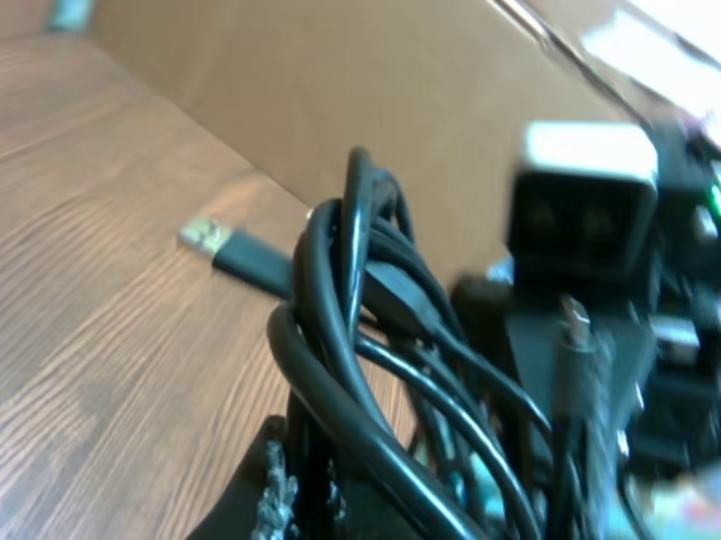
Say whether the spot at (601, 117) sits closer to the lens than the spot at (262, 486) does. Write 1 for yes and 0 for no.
0
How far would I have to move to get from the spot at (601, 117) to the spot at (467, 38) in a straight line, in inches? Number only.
8.5
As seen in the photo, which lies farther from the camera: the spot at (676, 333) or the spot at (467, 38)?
spot at (467, 38)
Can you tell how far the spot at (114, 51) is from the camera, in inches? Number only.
31.2
